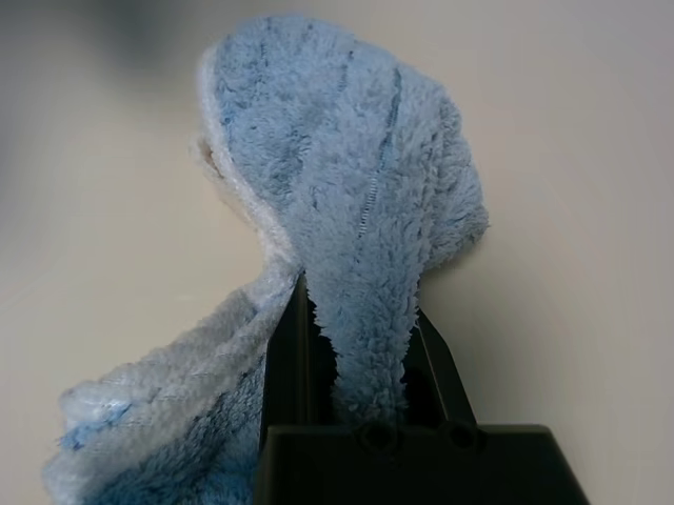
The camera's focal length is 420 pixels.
Give the depth of pixel column 289, row 320 relative to the camera. (in inches) No need to be exact. Return JSON. Answer: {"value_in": 4}
Is the cloth near column 348, row 209 nearer the camera than pixel column 443, row 323 is? Return JSON. Answer: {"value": true}
How far away does pixel column 113, row 462 sit from the point where this was shot in inches? No need to be exact. Return JSON. Answer: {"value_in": 4}
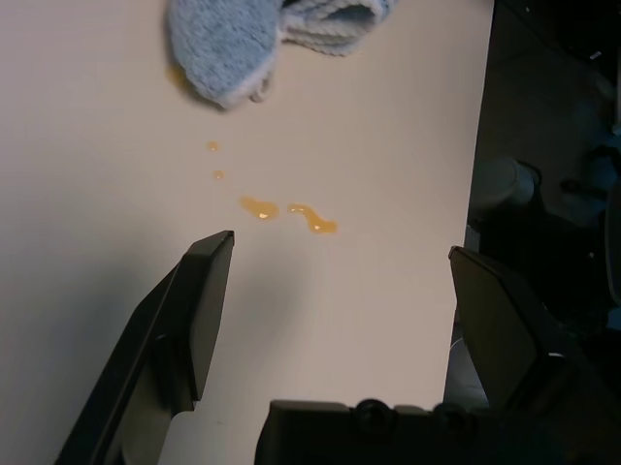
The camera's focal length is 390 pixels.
Give the depth of pixel column 129, row 303 relative to the camera. (in inches) No need to be exact. Return JSON. Answer: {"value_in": 9}
How far away does pixel column 442, row 250 sit from the point where this was shot in inches? No need to be exact. Return JSON. Answer: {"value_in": 13}
